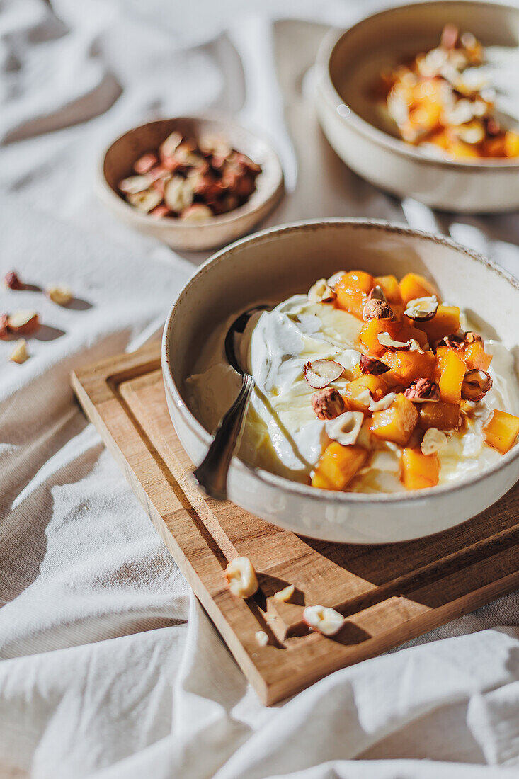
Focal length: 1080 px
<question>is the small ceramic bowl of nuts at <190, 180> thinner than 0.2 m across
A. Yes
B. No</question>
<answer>A. Yes</answer>
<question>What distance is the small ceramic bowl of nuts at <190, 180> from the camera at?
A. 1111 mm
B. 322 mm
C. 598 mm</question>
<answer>C. 598 mm</answer>
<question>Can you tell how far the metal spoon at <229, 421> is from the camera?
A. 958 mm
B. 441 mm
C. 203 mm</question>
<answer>B. 441 mm</answer>
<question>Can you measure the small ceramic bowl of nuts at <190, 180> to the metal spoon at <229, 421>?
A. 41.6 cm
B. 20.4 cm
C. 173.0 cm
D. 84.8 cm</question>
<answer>B. 20.4 cm</answer>
